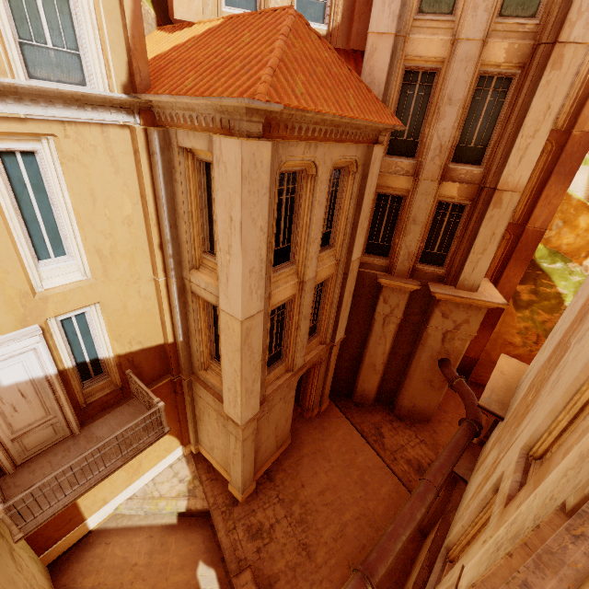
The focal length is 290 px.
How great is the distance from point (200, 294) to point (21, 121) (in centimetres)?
496

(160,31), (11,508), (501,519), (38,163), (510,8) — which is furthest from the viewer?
(160,31)

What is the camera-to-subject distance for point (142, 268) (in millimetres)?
8266

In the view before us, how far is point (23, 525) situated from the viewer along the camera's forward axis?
6258mm

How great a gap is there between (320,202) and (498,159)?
6463 mm

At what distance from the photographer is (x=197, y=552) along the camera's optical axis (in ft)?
34.6

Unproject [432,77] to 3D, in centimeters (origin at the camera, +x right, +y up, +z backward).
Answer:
(443, 699, -949)

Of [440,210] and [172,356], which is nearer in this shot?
[172,356]

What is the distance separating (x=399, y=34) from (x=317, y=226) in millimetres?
6364

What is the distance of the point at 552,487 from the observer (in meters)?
2.53

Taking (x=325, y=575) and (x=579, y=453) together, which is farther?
(x=325, y=575)

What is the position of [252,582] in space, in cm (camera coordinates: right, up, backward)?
(-120, -826, -846)

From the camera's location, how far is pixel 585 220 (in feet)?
49.5

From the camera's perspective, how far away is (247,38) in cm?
671

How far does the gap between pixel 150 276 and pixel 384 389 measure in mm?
12677

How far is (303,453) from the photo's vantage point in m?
13.2

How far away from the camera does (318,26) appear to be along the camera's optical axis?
968 centimetres

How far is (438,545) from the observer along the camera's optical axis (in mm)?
7211

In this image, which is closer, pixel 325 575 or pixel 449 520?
pixel 449 520

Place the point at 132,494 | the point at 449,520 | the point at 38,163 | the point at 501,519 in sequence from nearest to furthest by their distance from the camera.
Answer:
the point at 501,519
the point at 38,163
the point at 449,520
the point at 132,494

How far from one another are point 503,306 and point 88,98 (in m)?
13.8

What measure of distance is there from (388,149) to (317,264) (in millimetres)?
5062

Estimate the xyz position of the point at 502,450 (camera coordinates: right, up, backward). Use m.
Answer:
(4.51, -3.39, -6.41)
